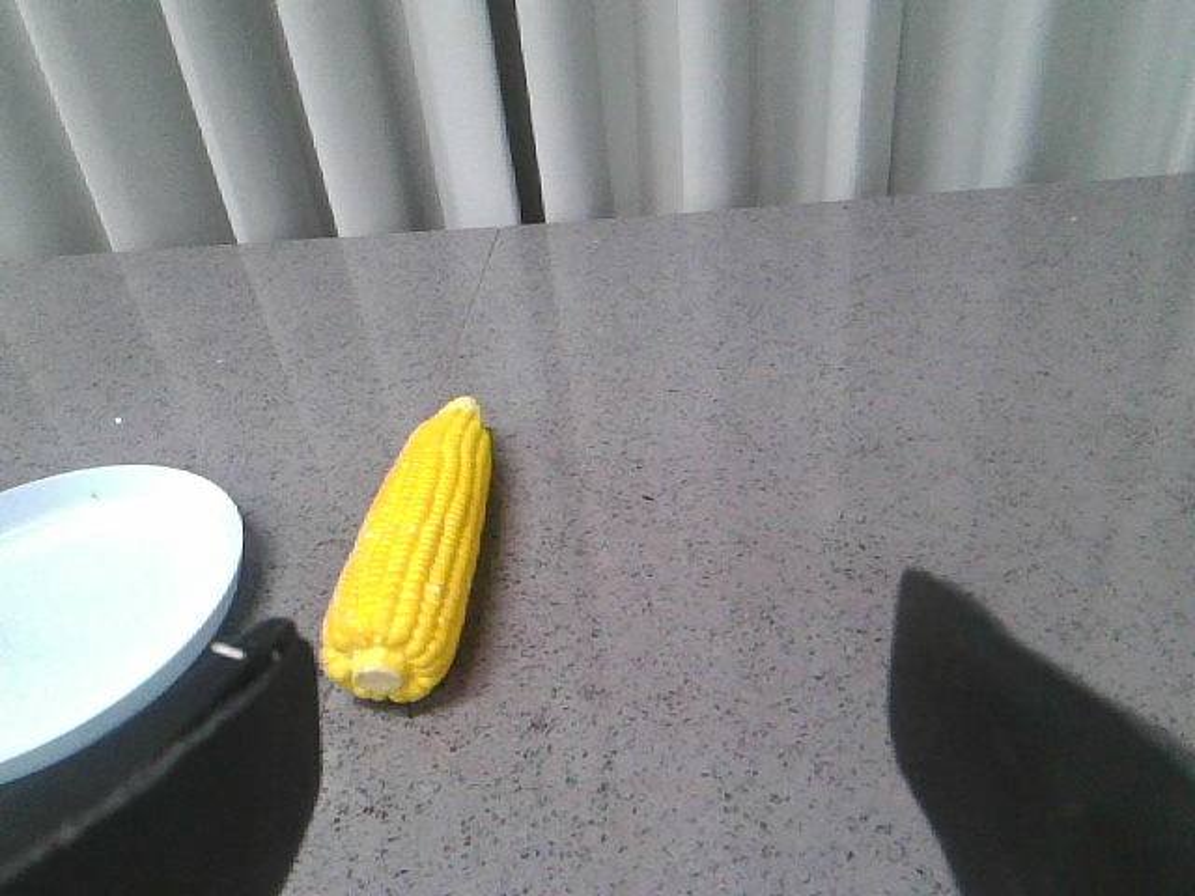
[request] Which way should the corn slide to reach the farther side edge of the photo, left or right?
[reply] right
[request] Suppose the plate seen at x=118, y=555 gets bumped leftward in the photo. Does that move it toward the centre?
[reply] no
